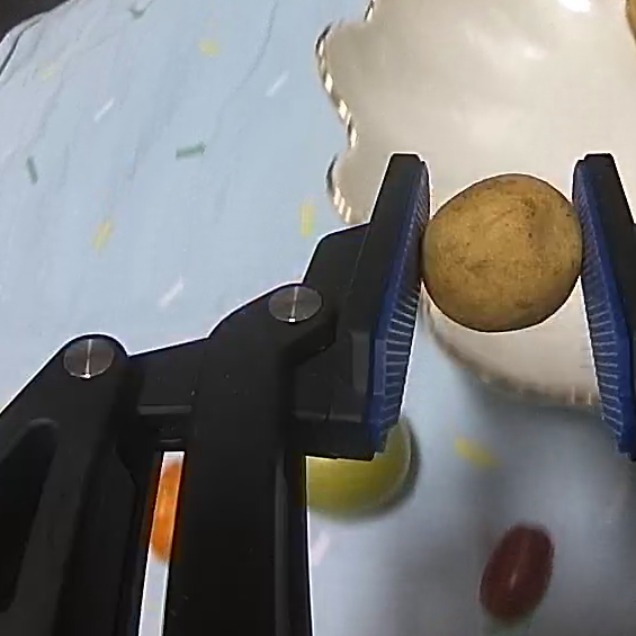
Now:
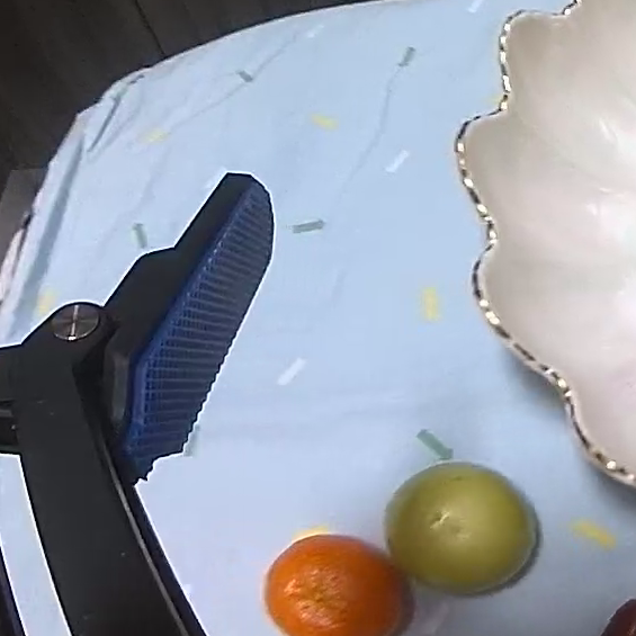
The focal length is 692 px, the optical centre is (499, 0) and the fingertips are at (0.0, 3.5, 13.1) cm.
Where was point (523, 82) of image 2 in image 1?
out of view
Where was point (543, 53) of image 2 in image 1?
out of view
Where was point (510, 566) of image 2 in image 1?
[389, 489]
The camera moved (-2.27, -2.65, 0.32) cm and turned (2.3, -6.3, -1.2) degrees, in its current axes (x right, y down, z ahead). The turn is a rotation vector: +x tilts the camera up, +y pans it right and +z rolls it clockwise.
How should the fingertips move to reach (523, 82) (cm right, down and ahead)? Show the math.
Match in image 1: out of view, so can't triangulate
Depth: about 27.8 cm
Right of the camera = (x - centre x) * depth / focal length = (523 - 499) * 27.8 / 692 = 1.0 cm
Down from the camera = (y - centre y) * depth / focal length = (82 - 0) * 27.8 / 692 = 3.3 cm
Offset = (right, down, depth) - fingertips = (1.0, 3.3, 27.8) - (0.0, 3.5, 13.1) = (1.0, -0.2, 14.7) cm
Would closing now pinch that exact spot? no
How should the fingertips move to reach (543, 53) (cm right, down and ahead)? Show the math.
Match in image 1: out of view, so can't triangulate
Depth: about 28.9 cm
Right of the camera = (x - centre x) * depth / focal length = (543 - 499) * 28.9 / 692 = 1.8 cm
Down from the camera = (y - centre y) * depth / focal length = (53 - 0) * 28.9 / 692 = 2.2 cm
Offset = (right, down, depth) - fingertips = (1.8, 2.2, 28.9) - (0.0, 3.5, 13.1) = (1.8, -1.3, 15.8) cm
Would closing now pinch that exact spot? no
